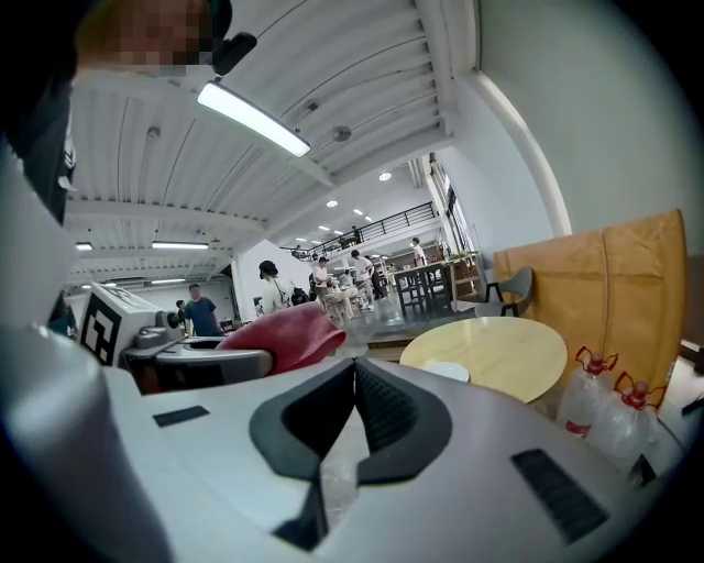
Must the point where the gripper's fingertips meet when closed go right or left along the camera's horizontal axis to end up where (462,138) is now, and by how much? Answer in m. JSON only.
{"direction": "right", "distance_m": 1.359}

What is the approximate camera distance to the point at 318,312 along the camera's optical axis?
0.20 metres

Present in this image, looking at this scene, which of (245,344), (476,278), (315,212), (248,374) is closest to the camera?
(248,374)

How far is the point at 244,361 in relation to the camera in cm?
11.4

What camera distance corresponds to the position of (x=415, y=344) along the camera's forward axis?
2.298ft

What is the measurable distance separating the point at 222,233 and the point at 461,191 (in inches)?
201.08

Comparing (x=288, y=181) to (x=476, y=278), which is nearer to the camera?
(x=476, y=278)

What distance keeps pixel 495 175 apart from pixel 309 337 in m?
2.06

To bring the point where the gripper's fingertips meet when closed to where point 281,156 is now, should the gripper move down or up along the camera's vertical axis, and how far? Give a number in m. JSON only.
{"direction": "up", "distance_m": 1.531}

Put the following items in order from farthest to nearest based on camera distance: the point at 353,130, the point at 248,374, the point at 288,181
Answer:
the point at 288,181 > the point at 353,130 > the point at 248,374

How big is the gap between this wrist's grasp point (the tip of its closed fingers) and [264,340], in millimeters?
88

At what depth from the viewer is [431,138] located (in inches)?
72.76

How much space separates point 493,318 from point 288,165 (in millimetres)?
2779

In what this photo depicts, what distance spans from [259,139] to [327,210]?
3444mm

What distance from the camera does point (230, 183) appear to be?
190.8 centimetres

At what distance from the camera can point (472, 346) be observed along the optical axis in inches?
20.29

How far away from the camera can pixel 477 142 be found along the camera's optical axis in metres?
1.21

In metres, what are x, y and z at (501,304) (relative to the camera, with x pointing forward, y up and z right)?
(1.300, -0.301, 1.454)

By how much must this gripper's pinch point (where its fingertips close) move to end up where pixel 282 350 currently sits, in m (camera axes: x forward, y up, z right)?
(0.041, -0.023, -0.065)

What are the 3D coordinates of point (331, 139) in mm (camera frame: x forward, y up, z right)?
(1792, 1763, -295)

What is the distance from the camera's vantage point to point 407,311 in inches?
121.70

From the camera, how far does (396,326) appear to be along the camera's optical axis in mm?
2549

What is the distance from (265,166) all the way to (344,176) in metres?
1.22

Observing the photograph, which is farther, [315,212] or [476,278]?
[315,212]

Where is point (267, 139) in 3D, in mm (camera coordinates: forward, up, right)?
(1235, 1322, -847)

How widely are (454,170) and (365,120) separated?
1.79 metres

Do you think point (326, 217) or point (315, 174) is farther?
point (326, 217)
